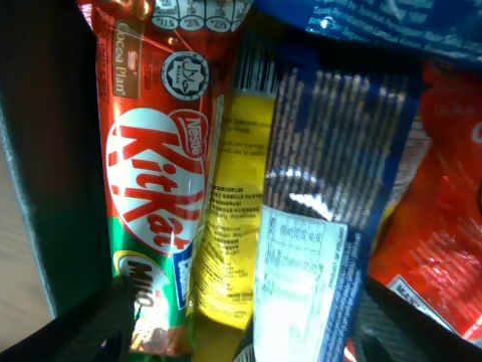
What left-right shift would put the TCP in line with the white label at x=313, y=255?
1.9 cm right, approximately.
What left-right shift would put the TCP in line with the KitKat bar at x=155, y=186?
1.9 cm left, approximately.
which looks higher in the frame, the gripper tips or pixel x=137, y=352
In the frame, the gripper tips appear higher than pixel x=137, y=352.
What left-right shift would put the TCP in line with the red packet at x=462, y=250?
6.6 cm right, approximately.
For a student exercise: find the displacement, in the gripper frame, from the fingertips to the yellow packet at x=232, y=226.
The move is 0.1 cm left, 1.9 cm up and 1.0 cm forward.
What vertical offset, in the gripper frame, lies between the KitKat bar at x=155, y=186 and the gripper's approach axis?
Go 3.7 cm up.
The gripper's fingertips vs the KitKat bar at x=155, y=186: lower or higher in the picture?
In the picture, the gripper's fingertips appear lower than the KitKat bar at x=155, y=186.
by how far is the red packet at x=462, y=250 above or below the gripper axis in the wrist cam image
I'd say 1.3 cm up.
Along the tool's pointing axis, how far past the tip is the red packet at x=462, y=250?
Still 0.6 cm.
